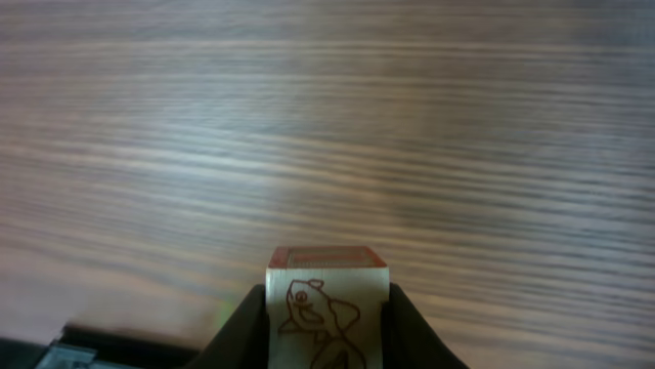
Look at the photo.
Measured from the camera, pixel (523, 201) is 14.2 cm away.
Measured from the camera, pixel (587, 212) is 13.9 cm away.
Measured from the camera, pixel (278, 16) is 11.3 cm away.
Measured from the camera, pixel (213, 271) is 21.5 cm away.
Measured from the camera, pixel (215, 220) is 18.4 cm away.
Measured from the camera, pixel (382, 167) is 14.4 cm away.
